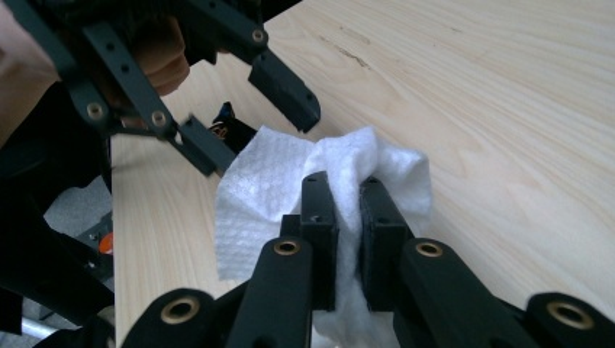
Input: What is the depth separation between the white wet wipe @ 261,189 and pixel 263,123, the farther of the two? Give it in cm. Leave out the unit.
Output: 17.6
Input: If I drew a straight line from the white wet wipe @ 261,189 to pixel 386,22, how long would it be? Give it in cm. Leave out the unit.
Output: 28.4
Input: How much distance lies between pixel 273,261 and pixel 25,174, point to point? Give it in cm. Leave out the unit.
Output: 35.9
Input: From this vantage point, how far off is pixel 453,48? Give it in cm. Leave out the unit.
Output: 26.4
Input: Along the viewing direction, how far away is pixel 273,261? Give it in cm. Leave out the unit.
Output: 6.4
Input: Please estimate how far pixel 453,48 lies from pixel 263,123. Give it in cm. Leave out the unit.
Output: 17.5
